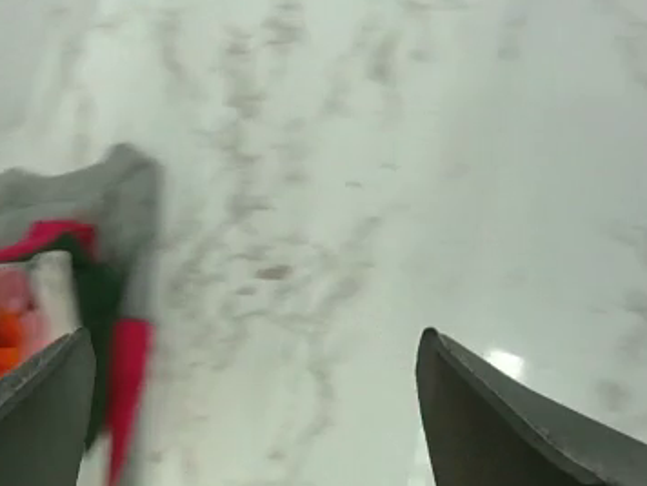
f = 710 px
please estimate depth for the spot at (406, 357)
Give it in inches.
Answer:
14.5
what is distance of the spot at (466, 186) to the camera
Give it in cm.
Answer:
36.7
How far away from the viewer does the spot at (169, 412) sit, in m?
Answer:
0.446
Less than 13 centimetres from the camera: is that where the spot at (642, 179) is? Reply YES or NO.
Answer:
NO
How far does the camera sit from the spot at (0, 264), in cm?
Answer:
45.8
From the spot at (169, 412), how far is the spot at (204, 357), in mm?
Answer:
44
